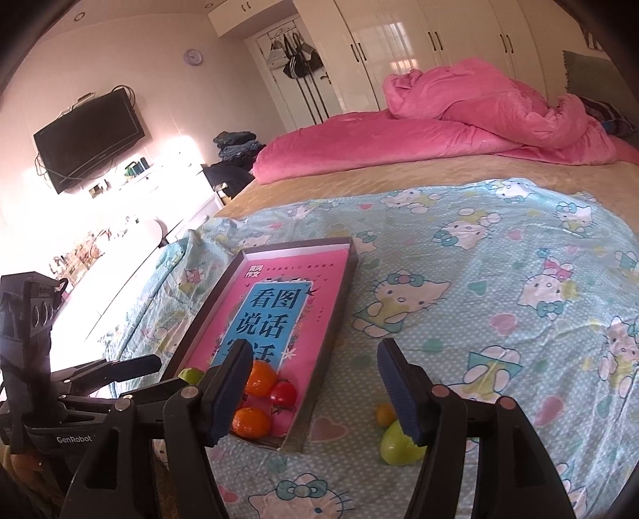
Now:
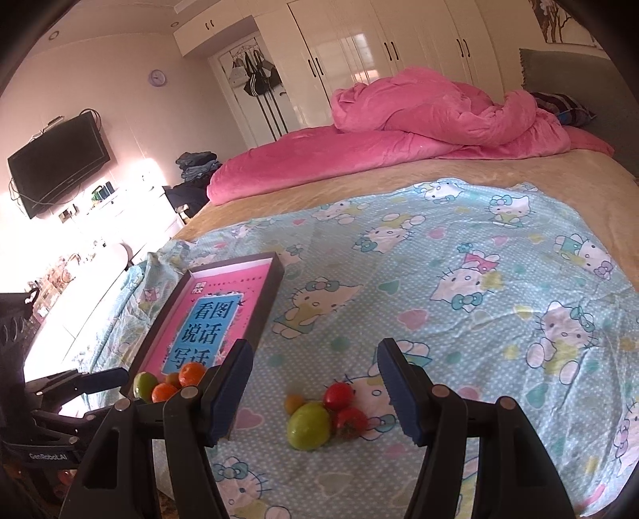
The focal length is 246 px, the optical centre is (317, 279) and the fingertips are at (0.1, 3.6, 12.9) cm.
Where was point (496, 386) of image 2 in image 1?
[575, 396]
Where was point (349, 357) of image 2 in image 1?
[443, 362]
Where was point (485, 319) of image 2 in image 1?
[565, 328]
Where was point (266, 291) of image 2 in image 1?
[344, 281]
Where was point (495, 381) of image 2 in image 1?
[575, 392]
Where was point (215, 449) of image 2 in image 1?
[284, 463]
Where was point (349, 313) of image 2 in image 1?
[441, 312]
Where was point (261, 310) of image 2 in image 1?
[339, 302]
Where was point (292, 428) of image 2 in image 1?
[388, 442]
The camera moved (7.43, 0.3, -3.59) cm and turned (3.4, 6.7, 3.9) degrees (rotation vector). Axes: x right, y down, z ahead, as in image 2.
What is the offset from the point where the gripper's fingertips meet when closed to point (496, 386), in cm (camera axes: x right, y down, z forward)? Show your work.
Same point in image 1: (575, 396)
Lens distortion: too large to triangulate
Depth ≈ 16.8 cm
Right of the camera ≈ 16.8 cm
Down from the camera ≈ 10.0 cm
From the fingertips = (right, down, depth) - fingertips = (16.8, 10.0, 16.8) - (0.1, 3.6, 12.9) = (16.7, 6.4, 3.9) cm
Would closing now pinch that exact spot? no
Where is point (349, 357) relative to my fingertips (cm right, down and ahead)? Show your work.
Same point in image 1: (443, 362)
Lens distortion: too large to triangulate
Depth ≈ 26.3 cm
Right of the camera ≈ 3.6 cm
Down from the camera ≈ 8.8 cm
From the fingertips = (right, down, depth) - fingertips = (3.6, 8.8, 26.3) - (0.1, 3.6, 12.9) = (3.5, 5.2, 13.4) cm
Would closing now pinch that exact spot? no
